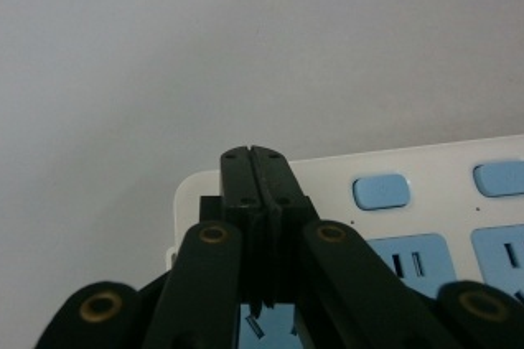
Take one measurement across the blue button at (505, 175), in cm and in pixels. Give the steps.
Actual size ≈ 1.2 cm
Endpoints: (504, 161), (507, 194)
Apparent size = sqrt((507 - 504)^2 + (194 - 161)^2) = 33 px
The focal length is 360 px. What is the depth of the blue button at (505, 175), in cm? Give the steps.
Distance from the camera = focal length * actual size / apparent size = 360 * 1.2 / 33 = 13.1 cm
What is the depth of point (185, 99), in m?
0.183
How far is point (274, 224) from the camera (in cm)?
7.7
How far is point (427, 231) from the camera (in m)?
0.124
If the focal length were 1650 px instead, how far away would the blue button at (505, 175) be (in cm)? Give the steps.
Distance from the camera = focal length * actual size / apparent size = 1650 * 1.2 / 33 = 60.0 cm
